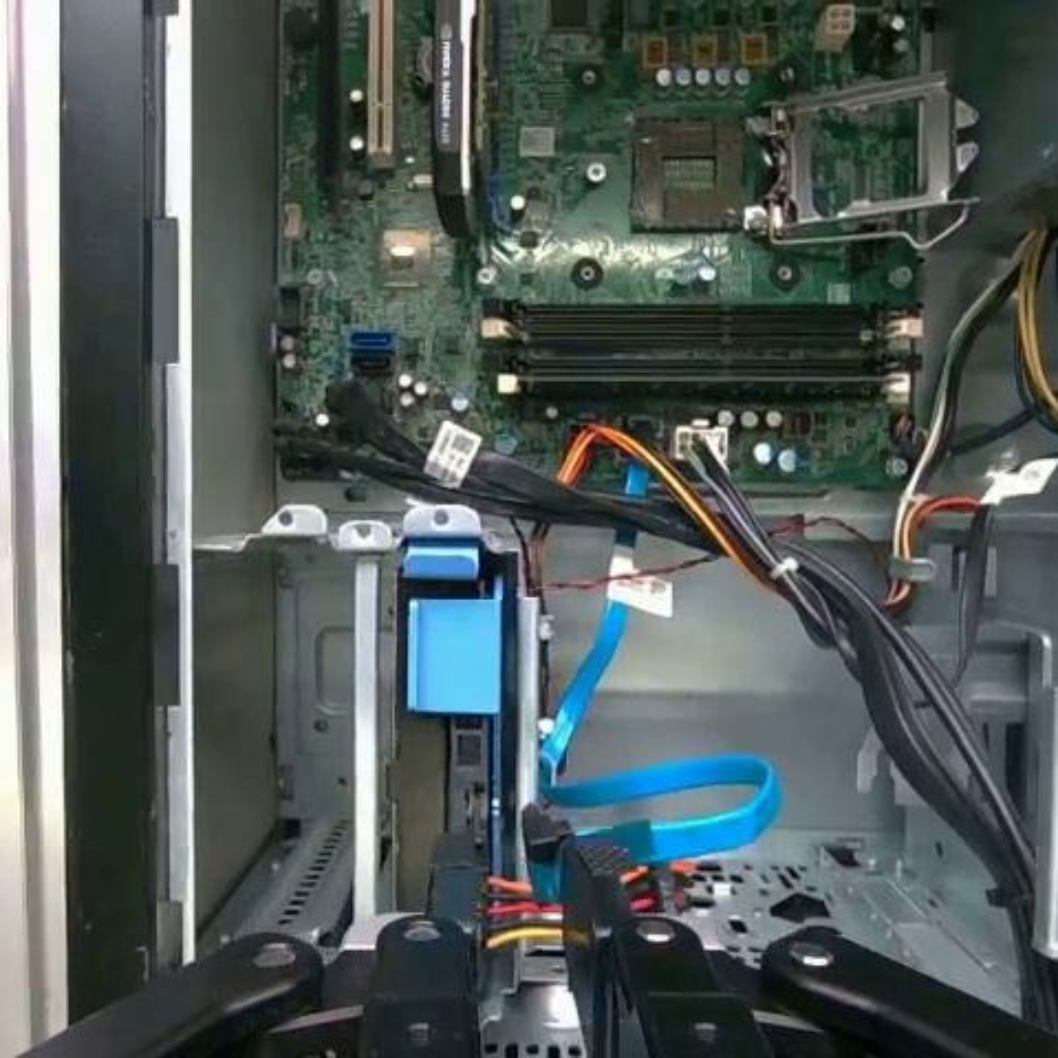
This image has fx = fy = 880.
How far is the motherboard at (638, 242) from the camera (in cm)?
33.3
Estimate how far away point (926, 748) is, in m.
0.232
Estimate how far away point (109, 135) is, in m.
0.185
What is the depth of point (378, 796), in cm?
20.7
